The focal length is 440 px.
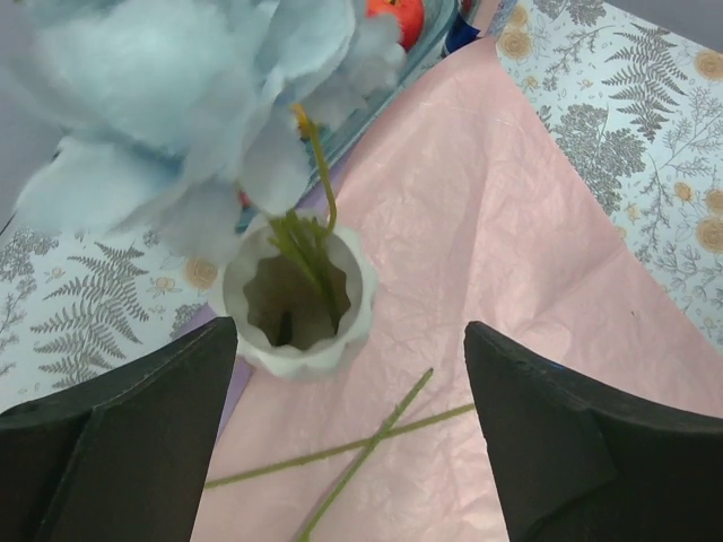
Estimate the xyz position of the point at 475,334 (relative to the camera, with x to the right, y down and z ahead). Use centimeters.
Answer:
(3.9, 1.9, 14.0)

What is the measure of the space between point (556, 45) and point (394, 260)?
1.079 feet

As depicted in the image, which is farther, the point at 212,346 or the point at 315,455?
the point at 315,455

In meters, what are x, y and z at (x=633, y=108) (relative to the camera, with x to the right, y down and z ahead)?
(0.320, -0.189, 0.499)

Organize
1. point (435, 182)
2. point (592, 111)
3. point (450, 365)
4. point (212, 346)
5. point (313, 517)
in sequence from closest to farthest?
point (212, 346)
point (313, 517)
point (450, 365)
point (435, 182)
point (592, 111)

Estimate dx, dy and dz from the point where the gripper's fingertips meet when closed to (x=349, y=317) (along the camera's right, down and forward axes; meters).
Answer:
(0.000, 0.001, 0.043)

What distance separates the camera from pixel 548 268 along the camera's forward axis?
444 mm

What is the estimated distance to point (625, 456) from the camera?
62 millimetres

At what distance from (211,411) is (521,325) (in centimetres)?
36.7

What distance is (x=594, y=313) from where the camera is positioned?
43.7cm

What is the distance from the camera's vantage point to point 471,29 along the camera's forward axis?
437 millimetres

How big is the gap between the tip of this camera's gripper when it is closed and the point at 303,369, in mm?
42

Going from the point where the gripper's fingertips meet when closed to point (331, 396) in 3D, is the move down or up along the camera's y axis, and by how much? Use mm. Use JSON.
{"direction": "down", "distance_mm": 93}

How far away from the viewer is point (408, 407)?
40.7 cm

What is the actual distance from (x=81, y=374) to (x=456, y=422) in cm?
34.4

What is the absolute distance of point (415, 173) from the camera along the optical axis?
46.2 cm

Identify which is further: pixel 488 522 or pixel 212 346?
pixel 488 522

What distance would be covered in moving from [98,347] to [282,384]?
0.173 metres

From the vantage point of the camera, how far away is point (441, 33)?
411 mm

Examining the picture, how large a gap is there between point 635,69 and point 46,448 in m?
0.643

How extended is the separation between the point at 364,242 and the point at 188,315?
182mm

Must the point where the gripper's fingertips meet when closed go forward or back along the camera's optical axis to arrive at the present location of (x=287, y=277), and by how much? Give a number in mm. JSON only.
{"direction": "forward", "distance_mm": 61}

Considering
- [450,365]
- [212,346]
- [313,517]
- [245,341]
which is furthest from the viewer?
[450,365]

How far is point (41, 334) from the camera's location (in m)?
0.402

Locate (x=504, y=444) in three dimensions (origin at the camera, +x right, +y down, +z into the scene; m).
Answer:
(0.038, 0.043, 0.111)

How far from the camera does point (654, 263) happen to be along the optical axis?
457mm
